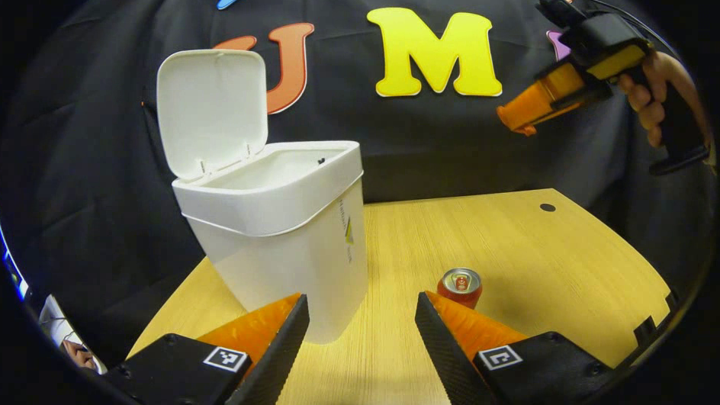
is the camera less than 0.2 metres away from point [445, 55]
True or false? false
How far is point [419, 261] from where the picture was taken in meters? Use a full sentence. Looking through the camera, point [419, 261] is about 0.469 metres away.
Calculate the distance from point [445, 55] to point [265, 165]. Answer in meters. Use a full sentence. The distance separating point [445, 55] and point [265, 165] is roughly 0.515 metres.
Measure the straight-line distance from point [289, 188] to point [387, 135]. Answer in meters. Use a full sentence. The distance from point [289, 188] to point [387, 135] is 0.447 metres.
Does point [255, 314] fall at a range of less than 0.055 metres from the camera? True or false? false
